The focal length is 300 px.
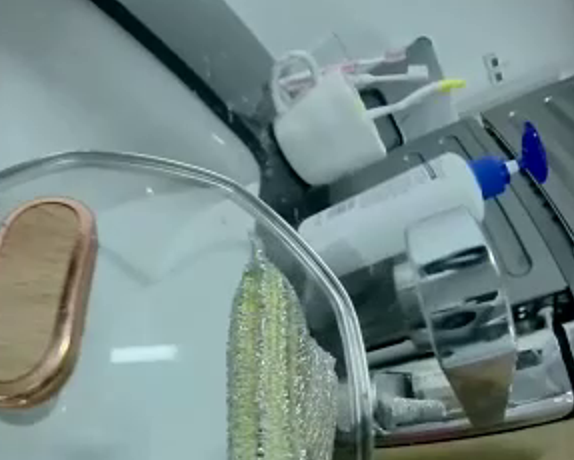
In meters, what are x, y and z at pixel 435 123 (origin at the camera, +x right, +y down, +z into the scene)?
(0.997, -0.769, 1.994)

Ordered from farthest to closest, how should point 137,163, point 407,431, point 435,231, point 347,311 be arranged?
point 137,163
point 347,311
point 407,431
point 435,231

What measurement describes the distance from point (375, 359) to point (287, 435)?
121mm

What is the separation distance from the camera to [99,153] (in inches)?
8.30

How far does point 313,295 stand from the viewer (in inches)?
8.09

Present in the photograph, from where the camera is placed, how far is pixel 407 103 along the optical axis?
369mm

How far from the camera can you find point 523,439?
0.140 m

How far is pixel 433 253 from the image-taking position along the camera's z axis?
63 mm

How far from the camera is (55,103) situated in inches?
7.81

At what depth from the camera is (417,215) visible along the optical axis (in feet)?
0.659

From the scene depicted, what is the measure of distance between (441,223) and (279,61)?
0.905 feet

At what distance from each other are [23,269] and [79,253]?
0.018m

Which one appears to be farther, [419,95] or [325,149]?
[419,95]

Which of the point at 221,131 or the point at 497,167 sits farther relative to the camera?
the point at 221,131

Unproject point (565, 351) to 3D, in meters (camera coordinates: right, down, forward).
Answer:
(0.135, 0.050, 0.107)

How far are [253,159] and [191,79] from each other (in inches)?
3.52

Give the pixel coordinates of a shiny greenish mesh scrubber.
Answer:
(267, 399)

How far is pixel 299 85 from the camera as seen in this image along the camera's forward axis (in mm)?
309
